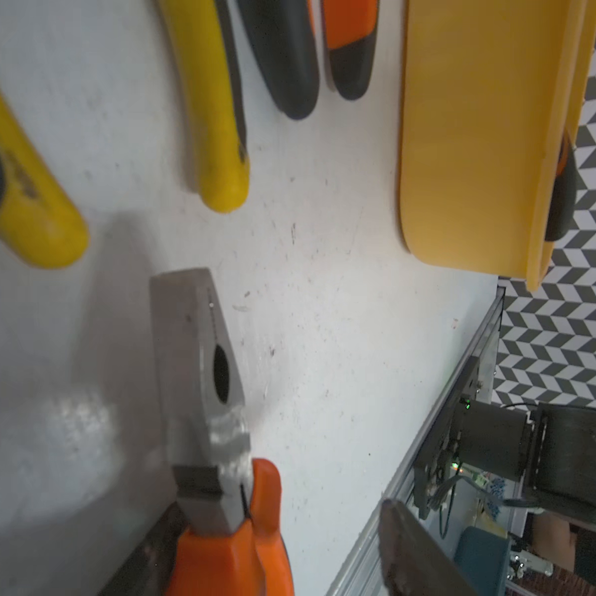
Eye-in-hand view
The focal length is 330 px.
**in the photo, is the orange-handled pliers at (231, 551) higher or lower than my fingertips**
The orange-handled pliers at (231, 551) is lower in the photo.

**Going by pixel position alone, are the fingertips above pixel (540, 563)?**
Yes.

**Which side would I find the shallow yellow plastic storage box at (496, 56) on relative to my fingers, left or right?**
The shallow yellow plastic storage box at (496, 56)? right.

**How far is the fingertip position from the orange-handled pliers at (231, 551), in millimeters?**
I'd put it at 23 millimeters.

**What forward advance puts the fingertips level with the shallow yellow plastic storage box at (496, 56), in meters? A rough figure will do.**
The shallow yellow plastic storage box at (496, 56) is 0.10 meters ahead.

